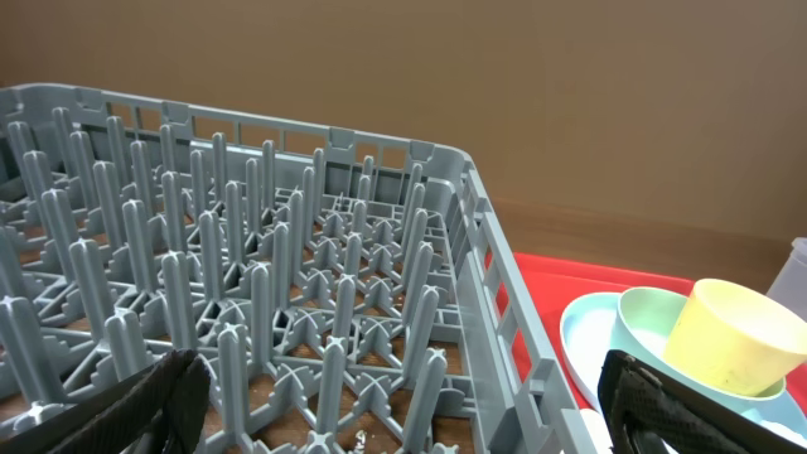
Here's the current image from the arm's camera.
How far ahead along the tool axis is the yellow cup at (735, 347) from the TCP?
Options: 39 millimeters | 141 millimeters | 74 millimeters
141 millimeters
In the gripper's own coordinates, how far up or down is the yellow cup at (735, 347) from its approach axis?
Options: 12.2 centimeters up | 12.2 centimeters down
12.2 centimeters down
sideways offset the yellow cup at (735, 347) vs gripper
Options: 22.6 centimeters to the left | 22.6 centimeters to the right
22.6 centimeters to the right
